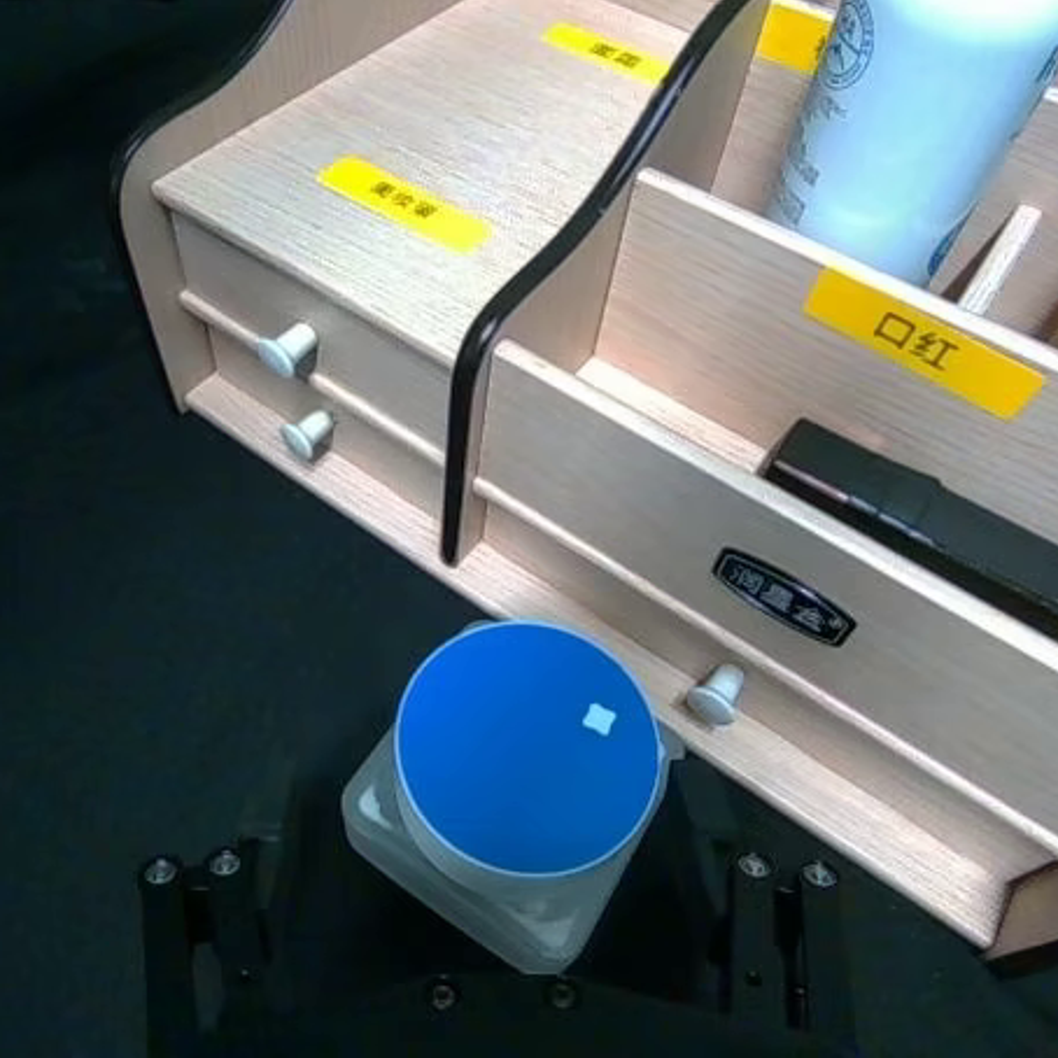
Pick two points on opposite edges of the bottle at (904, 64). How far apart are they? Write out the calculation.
Physical size ≈ 4.2 cm
Endpoints: (832, 31), (1026, 121)
Apparent size = √((1026 - 832)² + (121 - 31)²) = 214 px
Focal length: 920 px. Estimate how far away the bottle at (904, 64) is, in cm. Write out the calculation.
Distance from the camera = focal length · physical size / apparent size = 920 · 4.2 / 214 = 18.1 cm
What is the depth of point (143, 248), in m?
0.251
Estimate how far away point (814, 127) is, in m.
0.199
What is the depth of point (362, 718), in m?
0.241
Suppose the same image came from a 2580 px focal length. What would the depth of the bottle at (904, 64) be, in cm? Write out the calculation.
Distance from the camera = focal length · physical size / apparent size = 2580 · 4.2 / 214 = 50.6 cm
